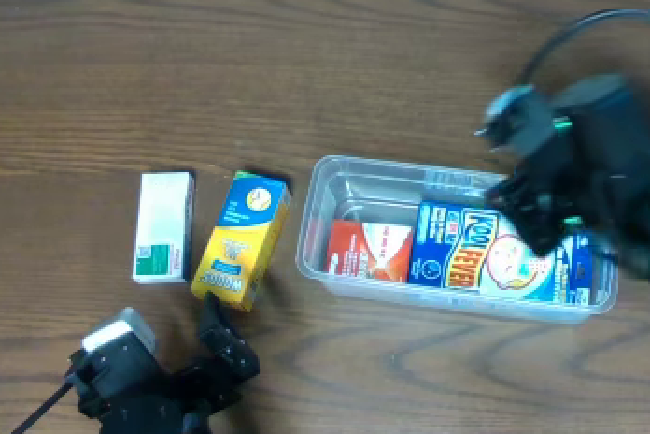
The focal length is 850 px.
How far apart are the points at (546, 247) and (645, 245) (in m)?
0.160
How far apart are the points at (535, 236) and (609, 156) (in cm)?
12.4
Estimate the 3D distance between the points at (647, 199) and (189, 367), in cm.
38.6
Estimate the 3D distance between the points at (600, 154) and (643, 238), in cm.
7.7
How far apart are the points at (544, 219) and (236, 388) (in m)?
0.298
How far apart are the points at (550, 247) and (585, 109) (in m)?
0.156
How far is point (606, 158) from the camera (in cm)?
60.8
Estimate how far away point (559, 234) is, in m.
0.718
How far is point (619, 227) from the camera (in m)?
0.588
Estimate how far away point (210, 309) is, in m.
0.743
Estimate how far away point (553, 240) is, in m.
0.716
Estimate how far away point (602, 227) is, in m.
0.651
